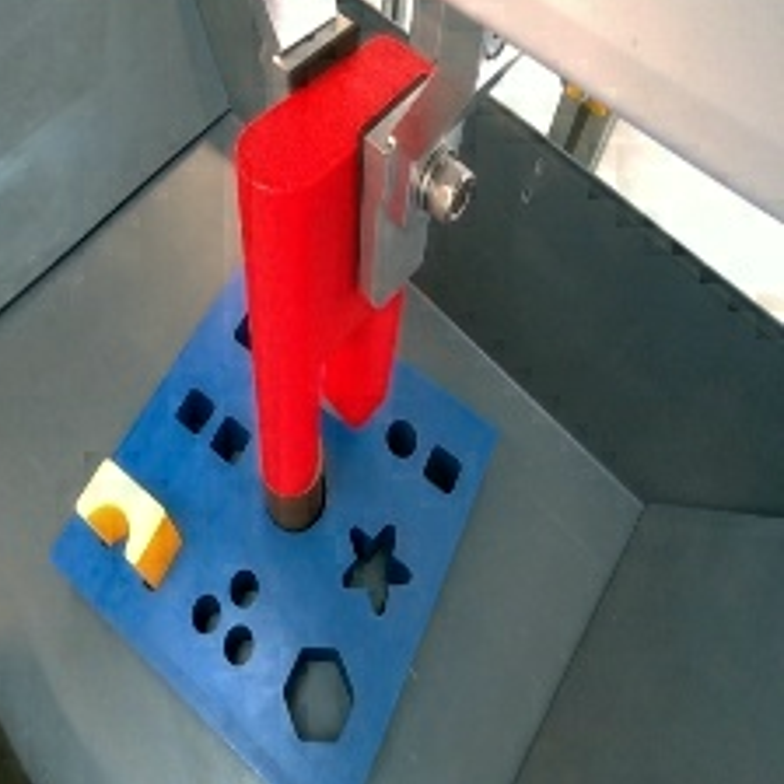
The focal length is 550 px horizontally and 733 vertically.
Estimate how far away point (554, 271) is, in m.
0.414
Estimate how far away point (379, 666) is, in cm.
33.9
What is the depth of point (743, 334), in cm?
33.8
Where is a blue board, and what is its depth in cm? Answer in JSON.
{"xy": [295, 649], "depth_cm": 34.3}
